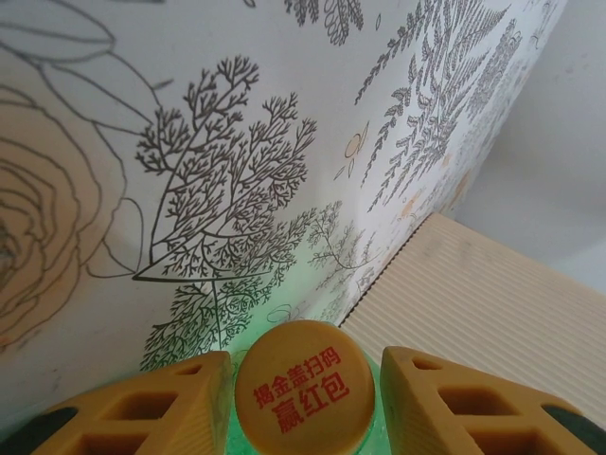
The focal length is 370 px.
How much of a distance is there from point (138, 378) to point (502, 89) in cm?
28.1

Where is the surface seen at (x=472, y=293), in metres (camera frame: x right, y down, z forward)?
(0.123, 0.046, 0.262)

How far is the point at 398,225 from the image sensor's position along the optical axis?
228 millimetres

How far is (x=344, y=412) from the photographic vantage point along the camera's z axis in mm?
82

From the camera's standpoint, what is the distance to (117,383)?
0.241ft

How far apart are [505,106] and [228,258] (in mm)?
317

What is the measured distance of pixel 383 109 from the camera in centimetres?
10.8

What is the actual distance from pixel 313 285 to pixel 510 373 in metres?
0.160

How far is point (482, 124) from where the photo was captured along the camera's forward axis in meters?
0.270

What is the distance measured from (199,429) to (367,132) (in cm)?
8.6

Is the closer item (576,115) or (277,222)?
(277,222)

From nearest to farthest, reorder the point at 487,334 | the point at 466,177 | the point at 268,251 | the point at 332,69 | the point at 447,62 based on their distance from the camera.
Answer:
the point at 332,69 → the point at 268,251 → the point at 447,62 → the point at 487,334 → the point at 466,177

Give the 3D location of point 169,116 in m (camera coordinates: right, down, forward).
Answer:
(-0.018, -0.015, 0.050)

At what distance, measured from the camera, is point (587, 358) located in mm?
230

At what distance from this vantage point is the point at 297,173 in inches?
3.50

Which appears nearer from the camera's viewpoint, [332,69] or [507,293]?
[332,69]

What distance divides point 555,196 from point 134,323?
0.565 m

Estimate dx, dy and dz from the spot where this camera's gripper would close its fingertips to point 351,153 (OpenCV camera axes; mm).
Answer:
(13, -56, 14)

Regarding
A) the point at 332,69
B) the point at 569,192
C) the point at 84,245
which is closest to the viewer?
the point at 84,245

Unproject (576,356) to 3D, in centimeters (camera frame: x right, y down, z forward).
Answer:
(17.4, 8.1, 23.1)

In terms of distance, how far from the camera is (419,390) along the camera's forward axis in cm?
6.8

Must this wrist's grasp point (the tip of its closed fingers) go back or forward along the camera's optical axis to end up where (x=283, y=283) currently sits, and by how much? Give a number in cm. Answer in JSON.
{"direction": "forward", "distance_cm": 3.1}

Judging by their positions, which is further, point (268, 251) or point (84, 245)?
point (268, 251)

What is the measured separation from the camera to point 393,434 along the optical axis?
82mm

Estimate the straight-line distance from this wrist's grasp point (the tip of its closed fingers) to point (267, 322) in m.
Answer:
0.042

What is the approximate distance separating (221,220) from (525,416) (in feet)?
0.205

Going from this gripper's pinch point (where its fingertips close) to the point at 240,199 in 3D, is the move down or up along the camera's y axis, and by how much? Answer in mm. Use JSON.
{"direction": "up", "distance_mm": 41}
